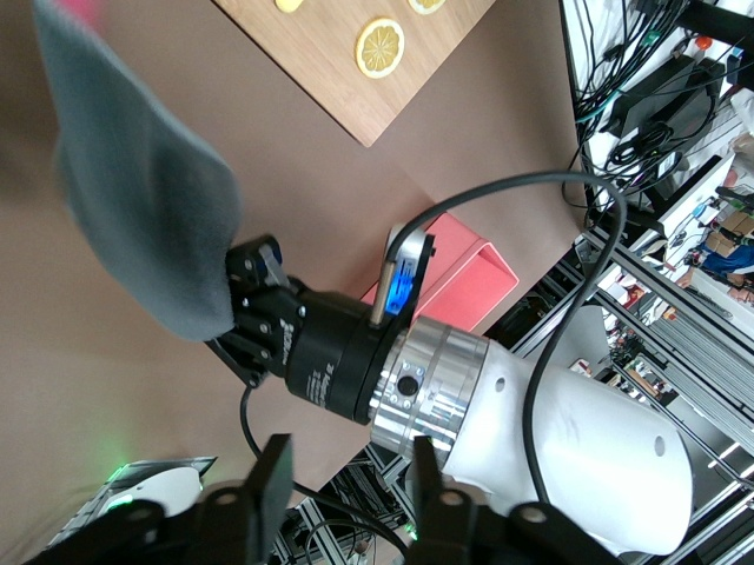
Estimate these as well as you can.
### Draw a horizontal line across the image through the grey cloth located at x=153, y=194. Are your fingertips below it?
yes

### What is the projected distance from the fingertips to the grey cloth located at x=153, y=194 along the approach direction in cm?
10.0

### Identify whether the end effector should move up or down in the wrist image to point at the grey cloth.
up

